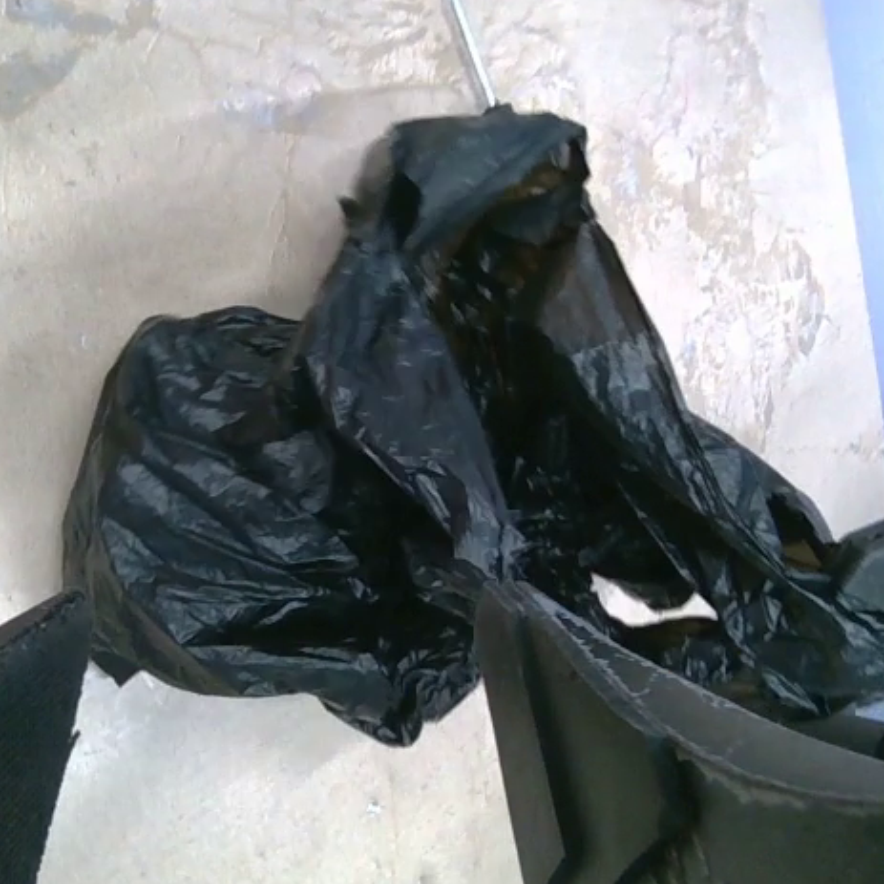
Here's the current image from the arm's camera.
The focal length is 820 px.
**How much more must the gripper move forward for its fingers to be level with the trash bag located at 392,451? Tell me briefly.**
Estimated 4.6 centimetres.

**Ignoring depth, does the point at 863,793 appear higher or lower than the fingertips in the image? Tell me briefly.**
In the image, the point at 863,793 appears lower than the fingertips.

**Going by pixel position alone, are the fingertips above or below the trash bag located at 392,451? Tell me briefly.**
The fingertips appear below the trash bag located at 392,451 in the image.

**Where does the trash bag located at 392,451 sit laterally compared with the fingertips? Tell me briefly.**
Estimate: 2.0 centimetres to the right.

